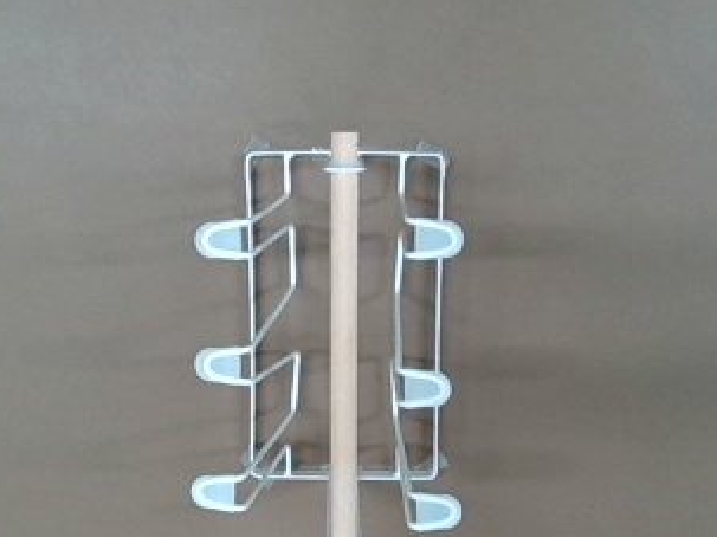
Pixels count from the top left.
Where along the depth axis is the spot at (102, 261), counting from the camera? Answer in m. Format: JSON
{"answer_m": 0.633}
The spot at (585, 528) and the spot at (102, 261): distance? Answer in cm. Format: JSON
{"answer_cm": 39.5}
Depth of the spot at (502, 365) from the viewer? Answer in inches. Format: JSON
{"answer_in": 25.4}
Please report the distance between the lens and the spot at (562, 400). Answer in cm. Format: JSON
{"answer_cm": 65.0}
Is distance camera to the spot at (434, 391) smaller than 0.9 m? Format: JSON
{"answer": true}
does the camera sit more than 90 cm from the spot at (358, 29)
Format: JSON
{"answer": false}
